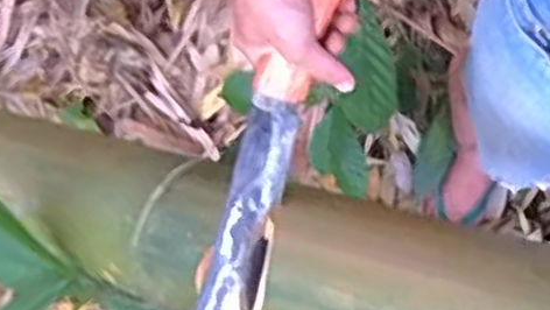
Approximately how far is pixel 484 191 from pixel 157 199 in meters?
0.742

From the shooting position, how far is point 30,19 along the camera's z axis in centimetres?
196.9

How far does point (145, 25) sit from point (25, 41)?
33.2cm

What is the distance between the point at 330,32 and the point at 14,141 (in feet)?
1.186

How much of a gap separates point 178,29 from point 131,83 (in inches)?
5.63

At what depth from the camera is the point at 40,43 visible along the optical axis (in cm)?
197.5

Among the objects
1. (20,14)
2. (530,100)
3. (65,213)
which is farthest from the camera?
(20,14)

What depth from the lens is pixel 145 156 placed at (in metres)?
0.789

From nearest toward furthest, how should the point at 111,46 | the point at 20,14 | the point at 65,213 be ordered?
the point at 65,213 < the point at 111,46 < the point at 20,14

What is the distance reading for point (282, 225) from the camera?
2.256 ft

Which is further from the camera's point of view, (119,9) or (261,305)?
(119,9)

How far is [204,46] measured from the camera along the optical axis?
5.502ft

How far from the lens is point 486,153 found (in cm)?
88.4

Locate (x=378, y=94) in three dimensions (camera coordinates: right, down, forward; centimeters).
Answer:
(11.3, -6.6, 95.5)

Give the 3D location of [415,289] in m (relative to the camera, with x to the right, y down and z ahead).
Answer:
(0.098, 0.094, 0.609)

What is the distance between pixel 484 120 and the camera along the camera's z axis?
2.656ft

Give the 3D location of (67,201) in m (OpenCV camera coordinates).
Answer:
(-0.180, 0.040, 0.793)

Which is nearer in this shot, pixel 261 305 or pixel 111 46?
pixel 261 305

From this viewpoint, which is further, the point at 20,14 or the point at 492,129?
the point at 20,14

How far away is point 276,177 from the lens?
68.3 cm

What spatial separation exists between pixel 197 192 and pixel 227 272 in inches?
3.13

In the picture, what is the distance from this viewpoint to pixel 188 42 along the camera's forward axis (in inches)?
68.69

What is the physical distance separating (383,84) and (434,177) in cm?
43.9
